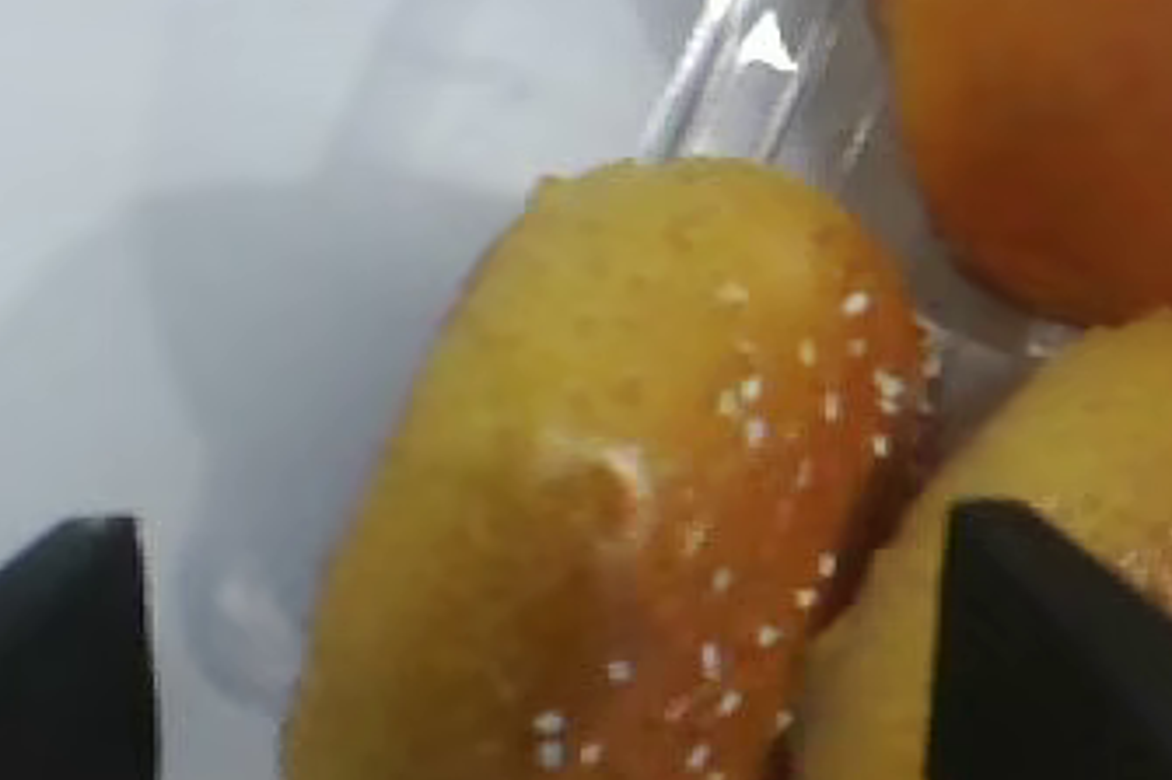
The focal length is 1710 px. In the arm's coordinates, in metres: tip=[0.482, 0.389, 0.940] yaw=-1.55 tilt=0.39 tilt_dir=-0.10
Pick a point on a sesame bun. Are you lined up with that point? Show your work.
Sesame bun: pixel (596, 578)
Going straight down, the gripper lands at: (519, 622)
Error right in the picture ≈ 0.007 m
Error up in the picture ≈ 0.004 m
Picture right, in the arm's axes = (cos(yaw), sin(yaw)) = (cos(-1.55), sin(-1.55)) = (0.021, -1.000)
Picture up, in the arm's axes = (-sin(yaw), cos(yaw)) = (1.000, 0.021)
Move = error right · picture right + error up · picture up = 0.007 · (0.021, -1.000) + 0.004 · (1.000, 0.021) = (0.004, -0.007) m
Target = tip + move = (0.482, 0.389) + (0.004, -0.007) = (0.486, 0.382) m
Distance to move = √(0.004² + (-0.007)²) = 0.008 m
Lined up (within 0.02 m)? 0.008 < 0.02, so yes
